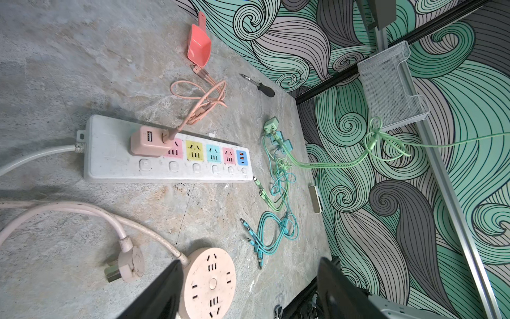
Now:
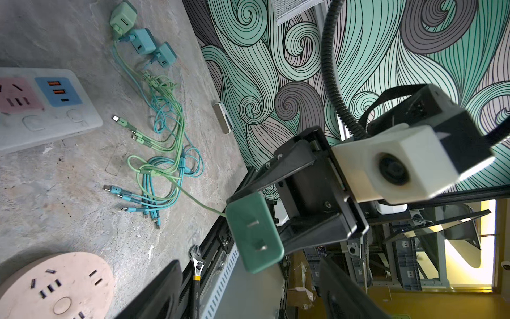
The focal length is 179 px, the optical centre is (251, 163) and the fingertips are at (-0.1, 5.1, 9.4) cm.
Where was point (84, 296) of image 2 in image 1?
[221, 286]
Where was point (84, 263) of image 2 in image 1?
[227, 262]
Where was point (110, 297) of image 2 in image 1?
[230, 300]
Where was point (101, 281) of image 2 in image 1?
[230, 283]
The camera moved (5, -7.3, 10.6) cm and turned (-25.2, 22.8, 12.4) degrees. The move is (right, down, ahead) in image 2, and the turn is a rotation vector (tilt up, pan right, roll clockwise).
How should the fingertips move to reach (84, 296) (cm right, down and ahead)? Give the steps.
In image 1: (221, 286)
Lens distortion: small
Without the rotation = (221, 286) rotated by (25.2, -22.8, -12.4) degrees = (171, 210)
Disparity in x = 171 − 84 = 87 px
Pixels from centre = 171 − 251 = -80 px
Depth = (focal length × move right − pixels from centre × move ahead) ÷ disparity = (179 × 5 − (-80) × 10.6) ÷ 87 = (895 − (-848)) ÷ 87 = 1743 ÷ 87 = 20.0 cm
Right of the camera ≈ -18.8 cm
Down from the camera ≈ 13.9 cm
Offset = (right, down, depth) − fingertips = (-18.8, 13.9, 20.0) − (-0.1, 5.1, 9.4) = (-18.7, 8.8, 10.6) cm
If I closed now, would that point be between the fingertips? no
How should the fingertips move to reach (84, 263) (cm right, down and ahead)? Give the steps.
In image 1: (227, 262)
Lens distortion: small
Without the rotation = (227, 262) rotated by (25.2, -22.8, -12.4) degrees = (169, 190)
Disparity in x = 169 − 84 = 85 px
Pixels from centre = 169 − 251 = -82 px
Depth = (focal length × move right − pixels from centre × move ahead) ÷ disparity = (179 × 5 − (-82) × 10.6) ÷ 85 = (895 − (-869.2)) ÷ 85 = 1764.2 ÷ 85 = 20.8 cm
Right of the camera ≈ -19.5 cm
Down from the camera ≈ 10.9 cm
Offset = (right, down, depth) − fingertips = (-19.5, 10.9, 20.8) − (-0.1, 5.1, 9.4) = (-19.4, 5.8, 11.4) cm
If I closed now, would that point be between the fingertips? no
